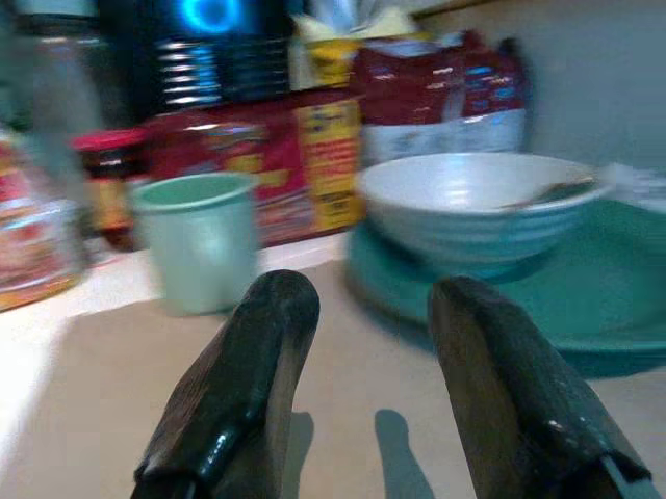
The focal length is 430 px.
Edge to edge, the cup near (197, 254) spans 7.6 cm.
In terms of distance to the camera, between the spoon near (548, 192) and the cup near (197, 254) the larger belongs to the spoon.
